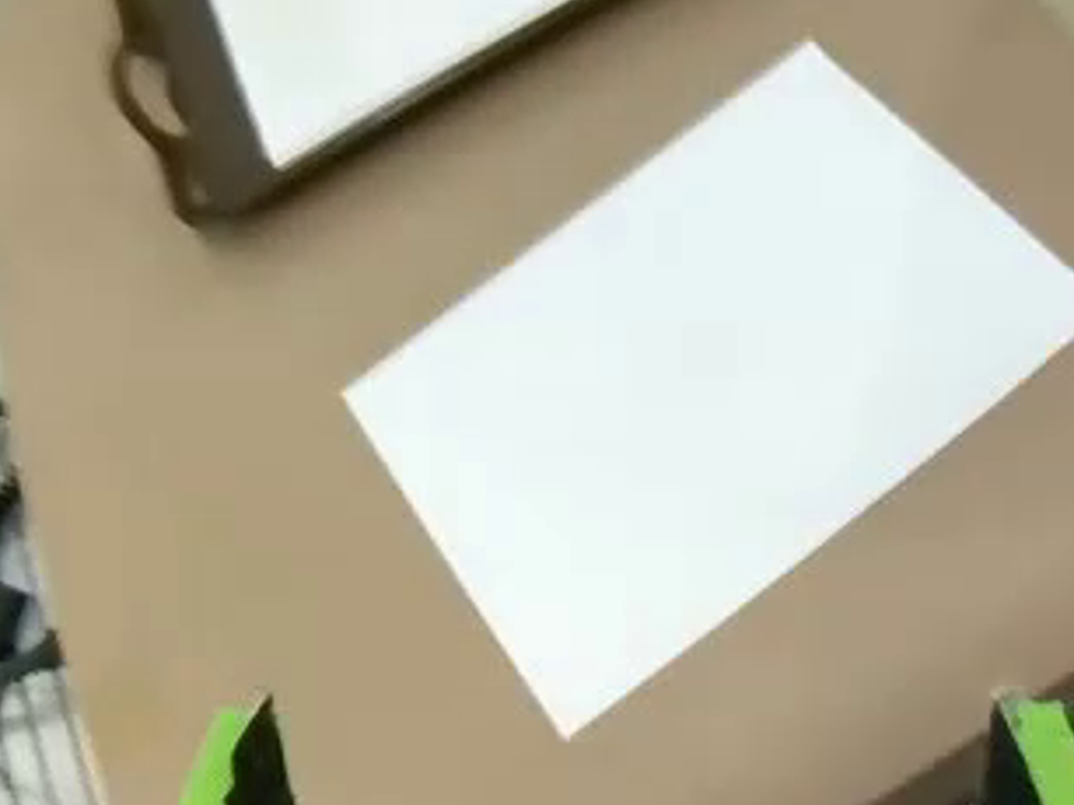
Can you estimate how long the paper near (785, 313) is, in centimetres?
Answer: 29.3 cm
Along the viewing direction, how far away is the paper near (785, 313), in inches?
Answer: 22.1 in
